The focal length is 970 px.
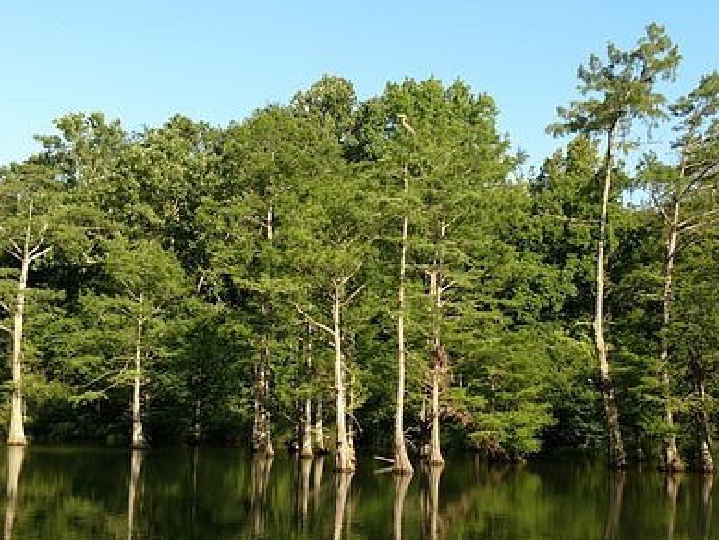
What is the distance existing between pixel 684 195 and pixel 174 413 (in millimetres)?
34357

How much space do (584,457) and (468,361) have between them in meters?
12.6

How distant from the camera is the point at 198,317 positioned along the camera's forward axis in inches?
2319

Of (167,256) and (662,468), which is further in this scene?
(167,256)

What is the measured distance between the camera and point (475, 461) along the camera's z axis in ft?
177

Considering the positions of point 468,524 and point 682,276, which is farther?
point 682,276

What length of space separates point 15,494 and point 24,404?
34.8 meters

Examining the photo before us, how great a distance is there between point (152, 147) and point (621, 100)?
37882 mm

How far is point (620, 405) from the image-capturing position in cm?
5047

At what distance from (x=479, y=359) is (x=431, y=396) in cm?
306

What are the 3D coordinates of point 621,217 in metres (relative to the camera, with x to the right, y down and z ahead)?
(16.30, -3.27, 59.73)

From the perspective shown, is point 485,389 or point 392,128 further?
point 392,128

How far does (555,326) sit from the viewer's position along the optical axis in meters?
58.7

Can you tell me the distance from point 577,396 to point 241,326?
18960 mm

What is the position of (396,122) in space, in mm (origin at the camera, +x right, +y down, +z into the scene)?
(2755, -10893, 72031)

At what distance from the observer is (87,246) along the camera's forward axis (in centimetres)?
6478

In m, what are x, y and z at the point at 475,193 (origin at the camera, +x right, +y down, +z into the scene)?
(5.61, -3.69, 46.57)

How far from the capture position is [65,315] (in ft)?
232

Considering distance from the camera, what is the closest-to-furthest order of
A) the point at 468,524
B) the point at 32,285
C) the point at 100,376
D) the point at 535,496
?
the point at 468,524, the point at 535,496, the point at 100,376, the point at 32,285

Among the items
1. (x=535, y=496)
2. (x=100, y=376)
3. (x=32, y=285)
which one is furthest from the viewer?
(x=32, y=285)

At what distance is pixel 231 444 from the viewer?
6455 cm

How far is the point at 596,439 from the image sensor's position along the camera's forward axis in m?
54.5

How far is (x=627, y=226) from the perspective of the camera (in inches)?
2347
